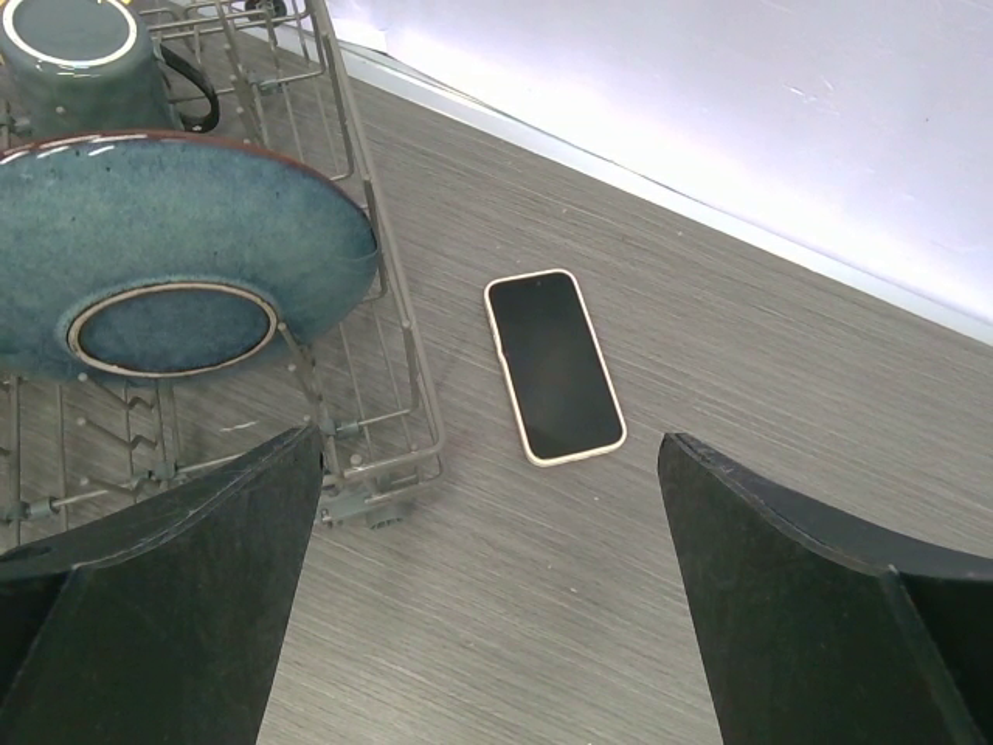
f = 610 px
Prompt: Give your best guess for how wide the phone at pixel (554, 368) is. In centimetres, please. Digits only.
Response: 7.7

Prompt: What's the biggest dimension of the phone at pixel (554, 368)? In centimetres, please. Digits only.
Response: 15.1

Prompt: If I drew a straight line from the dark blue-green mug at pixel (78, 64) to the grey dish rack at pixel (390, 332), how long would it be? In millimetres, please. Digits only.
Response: 253

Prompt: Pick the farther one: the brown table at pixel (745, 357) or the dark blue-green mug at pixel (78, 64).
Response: brown table

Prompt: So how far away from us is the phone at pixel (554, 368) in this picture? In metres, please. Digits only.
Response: 0.456

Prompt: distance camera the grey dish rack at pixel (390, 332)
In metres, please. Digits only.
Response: 0.461

